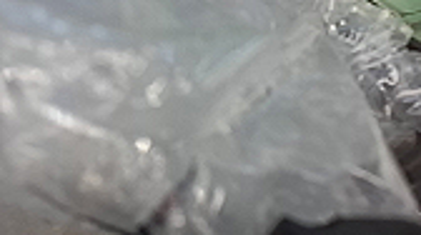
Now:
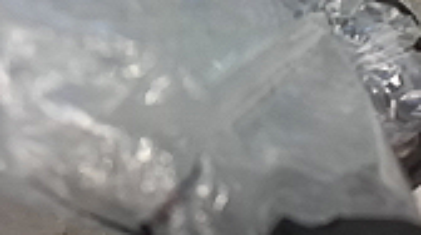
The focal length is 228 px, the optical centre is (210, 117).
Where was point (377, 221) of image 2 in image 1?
on the gripper
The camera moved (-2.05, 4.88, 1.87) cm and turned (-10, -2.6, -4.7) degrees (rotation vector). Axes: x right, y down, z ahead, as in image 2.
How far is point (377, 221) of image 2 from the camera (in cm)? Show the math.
Same point in image 1: it moves with the camera, so can't triangulate
Depth by eye: about 7.2 cm
